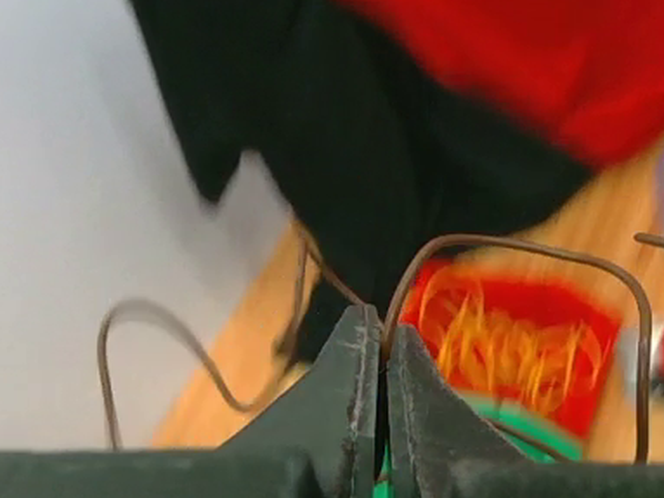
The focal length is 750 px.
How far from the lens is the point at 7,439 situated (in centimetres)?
73.2

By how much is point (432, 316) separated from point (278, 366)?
210 mm

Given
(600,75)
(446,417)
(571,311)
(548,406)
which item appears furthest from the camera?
(600,75)

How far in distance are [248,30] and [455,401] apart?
1.984 feet

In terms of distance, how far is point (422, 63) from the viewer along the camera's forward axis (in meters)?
0.729

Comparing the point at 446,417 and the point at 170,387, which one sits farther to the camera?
the point at 170,387

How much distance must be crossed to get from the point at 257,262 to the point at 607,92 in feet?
1.485

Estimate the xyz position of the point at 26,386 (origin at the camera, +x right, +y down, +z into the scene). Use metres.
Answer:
(-0.289, 0.131, 0.737)

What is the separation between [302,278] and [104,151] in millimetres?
263

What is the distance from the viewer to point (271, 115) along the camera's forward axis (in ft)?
2.312

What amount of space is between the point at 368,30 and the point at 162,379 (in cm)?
44.1

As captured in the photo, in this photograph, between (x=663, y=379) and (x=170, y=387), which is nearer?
(x=663, y=379)

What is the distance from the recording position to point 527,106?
75.4 cm

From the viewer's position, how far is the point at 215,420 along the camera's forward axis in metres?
0.816

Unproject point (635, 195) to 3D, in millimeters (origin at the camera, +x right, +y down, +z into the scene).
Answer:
(304, -54, 727)

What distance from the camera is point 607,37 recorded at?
736 mm

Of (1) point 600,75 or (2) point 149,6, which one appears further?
(1) point 600,75

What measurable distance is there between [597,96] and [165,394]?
22.47 inches

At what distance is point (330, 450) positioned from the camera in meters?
0.080

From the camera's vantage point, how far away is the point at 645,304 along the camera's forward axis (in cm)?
63.1

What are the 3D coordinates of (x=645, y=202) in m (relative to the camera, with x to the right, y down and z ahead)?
(0.310, -0.046, 0.716)

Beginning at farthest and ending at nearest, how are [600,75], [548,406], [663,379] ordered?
[600,75]
[548,406]
[663,379]

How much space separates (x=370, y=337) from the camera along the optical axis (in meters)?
0.127
